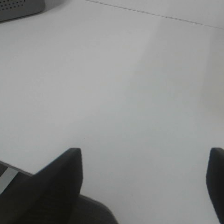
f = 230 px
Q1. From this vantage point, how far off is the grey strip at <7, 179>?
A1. 0.358 m.

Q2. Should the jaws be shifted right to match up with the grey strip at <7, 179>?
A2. No.

